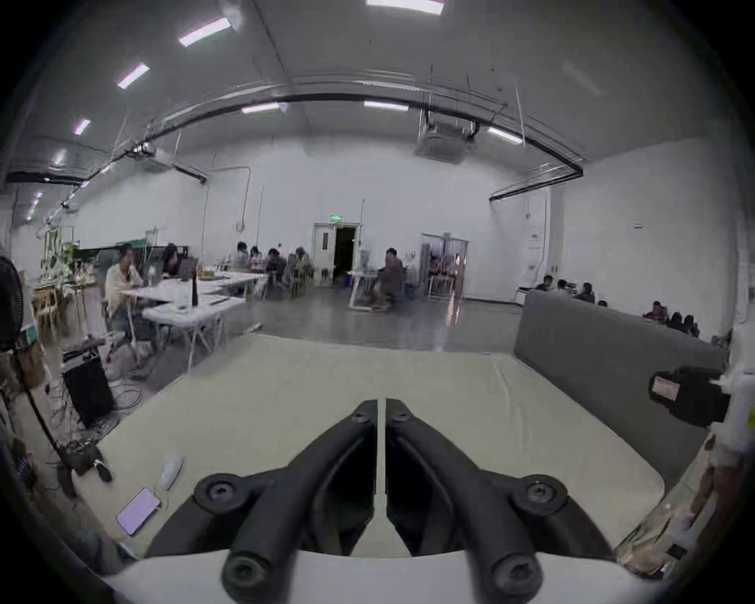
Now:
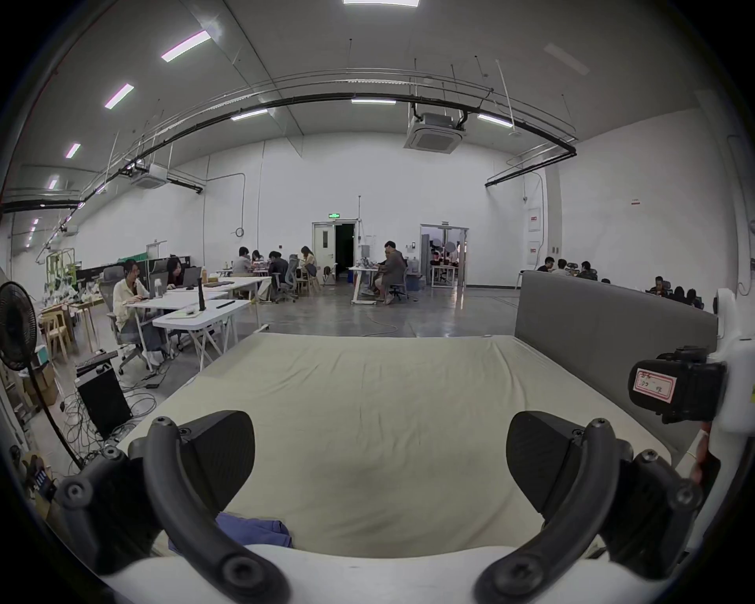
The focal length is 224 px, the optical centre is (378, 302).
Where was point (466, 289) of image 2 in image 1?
[462, 302]
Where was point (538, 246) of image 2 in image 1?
[538, 263]
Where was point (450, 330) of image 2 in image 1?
[445, 343]
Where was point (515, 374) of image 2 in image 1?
[514, 396]
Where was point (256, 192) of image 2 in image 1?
[260, 187]
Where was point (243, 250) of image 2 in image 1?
[242, 245]
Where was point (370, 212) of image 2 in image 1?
[372, 217]
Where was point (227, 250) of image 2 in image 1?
[226, 244]
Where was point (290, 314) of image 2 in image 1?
[284, 314]
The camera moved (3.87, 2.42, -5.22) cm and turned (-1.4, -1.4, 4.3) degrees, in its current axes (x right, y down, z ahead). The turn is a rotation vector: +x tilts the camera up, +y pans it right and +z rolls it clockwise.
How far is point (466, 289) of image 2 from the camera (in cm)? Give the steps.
In image 1: (462, 302)
Lens distortion: small
Corrected for the turn = (462, 302) rotated by (1.4, 1.4, -4.3) degrees = (468, 290)
Parallax in x = 468 - 466 = 2 px, too small to triangulate
Depth by eye ≈ 716.8 cm
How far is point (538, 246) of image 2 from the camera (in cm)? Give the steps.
In image 1: (538, 263)
Lens distortion: too large to triangulate
Depth by eye ≈ 623.8 cm
